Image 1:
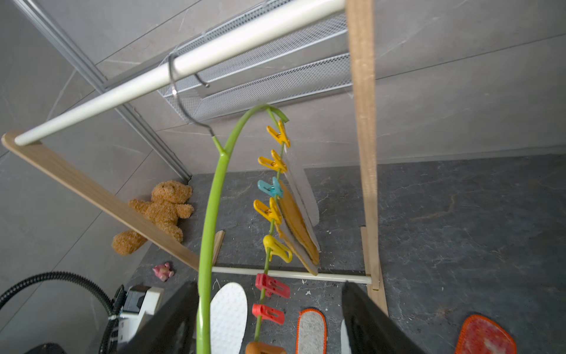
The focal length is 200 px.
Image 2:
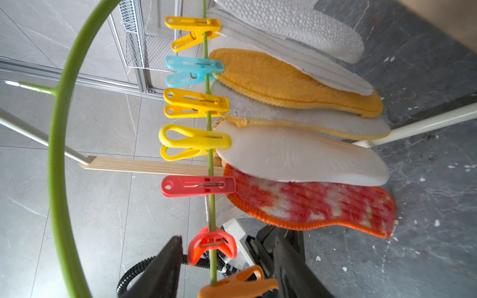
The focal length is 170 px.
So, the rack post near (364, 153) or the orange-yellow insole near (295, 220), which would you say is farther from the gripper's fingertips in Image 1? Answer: the orange-yellow insole
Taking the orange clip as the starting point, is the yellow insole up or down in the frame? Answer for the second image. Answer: up
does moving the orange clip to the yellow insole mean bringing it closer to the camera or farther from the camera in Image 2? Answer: farther
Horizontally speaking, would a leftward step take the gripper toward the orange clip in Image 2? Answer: yes
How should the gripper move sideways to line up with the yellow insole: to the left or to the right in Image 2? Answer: right
